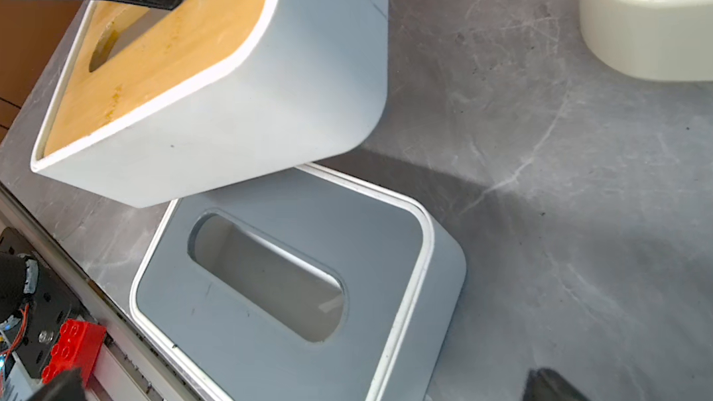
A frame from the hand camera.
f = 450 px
Which sideways error, right or left from the camera's view, does the red toy brick @ [81, 339] have when the gripper is the reference?

left

When laying out callouts, which side of the red toy brick @ [81, 339], left or right, is farther from the gripper?

left

